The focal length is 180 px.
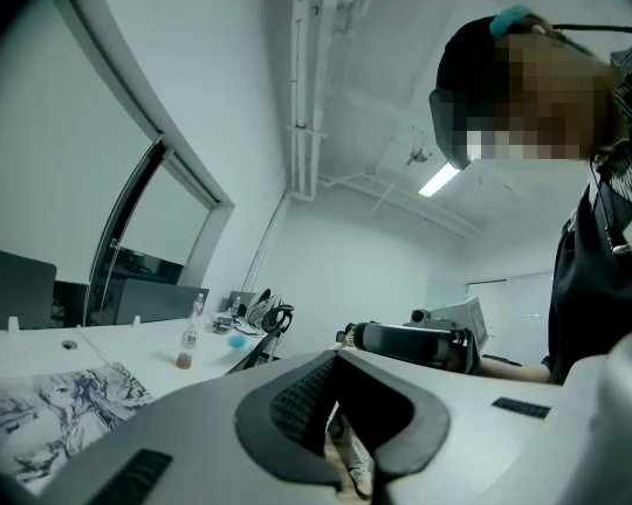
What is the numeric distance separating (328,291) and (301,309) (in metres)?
0.50

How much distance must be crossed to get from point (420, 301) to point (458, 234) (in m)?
1.86

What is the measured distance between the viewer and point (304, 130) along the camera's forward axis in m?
1.63

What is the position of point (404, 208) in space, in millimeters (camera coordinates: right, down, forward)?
(1742, -902, 3232)

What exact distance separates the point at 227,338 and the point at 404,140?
299.1 cm

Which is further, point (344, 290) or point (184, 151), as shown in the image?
point (344, 290)

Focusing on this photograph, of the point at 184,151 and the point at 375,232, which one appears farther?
the point at 375,232

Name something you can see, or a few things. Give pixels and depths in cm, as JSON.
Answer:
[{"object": "small bottle", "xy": [189, 344], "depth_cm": 60.8}]

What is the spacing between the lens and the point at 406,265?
2943 mm

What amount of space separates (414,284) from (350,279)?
1.24 metres

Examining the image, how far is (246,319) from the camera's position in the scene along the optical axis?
1692mm

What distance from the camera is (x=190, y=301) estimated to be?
1130 mm

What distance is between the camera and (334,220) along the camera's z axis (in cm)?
303.3

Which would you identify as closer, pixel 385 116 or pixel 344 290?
pixel 385 116

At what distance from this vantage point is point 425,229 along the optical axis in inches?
124.52

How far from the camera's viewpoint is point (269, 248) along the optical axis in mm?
2764

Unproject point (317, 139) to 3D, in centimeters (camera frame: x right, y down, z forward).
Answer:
(0.0, -121.6, 174.5)

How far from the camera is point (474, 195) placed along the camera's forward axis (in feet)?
7.49
